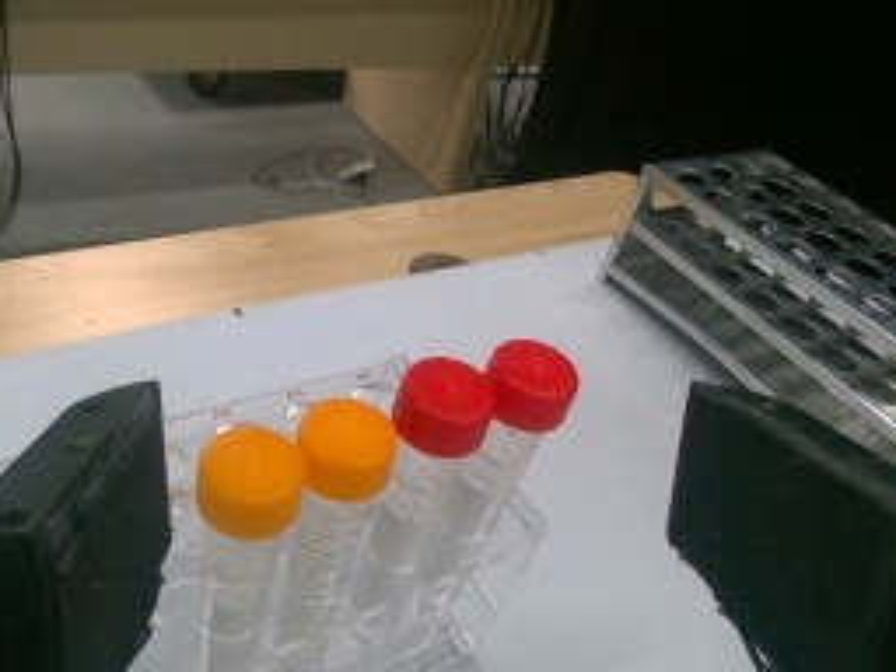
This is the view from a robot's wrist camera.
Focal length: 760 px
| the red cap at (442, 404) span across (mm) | 20 |
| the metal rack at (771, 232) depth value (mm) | 365 |
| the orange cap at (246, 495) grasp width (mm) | 20 |
